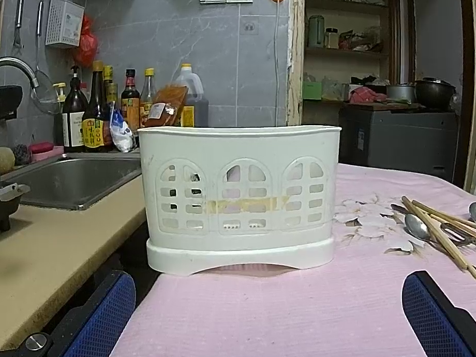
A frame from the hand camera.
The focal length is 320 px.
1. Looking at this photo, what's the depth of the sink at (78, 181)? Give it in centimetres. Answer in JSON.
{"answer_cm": 76.3}
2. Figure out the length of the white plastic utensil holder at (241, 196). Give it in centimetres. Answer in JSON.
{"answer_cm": 17.4}
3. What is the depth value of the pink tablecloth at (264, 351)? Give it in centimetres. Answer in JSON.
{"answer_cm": 17.7}
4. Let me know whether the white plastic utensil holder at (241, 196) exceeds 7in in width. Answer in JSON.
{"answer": false}
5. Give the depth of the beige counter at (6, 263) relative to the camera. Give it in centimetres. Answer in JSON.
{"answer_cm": 23.4}
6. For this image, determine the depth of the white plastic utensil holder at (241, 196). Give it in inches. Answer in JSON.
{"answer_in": 10.3}
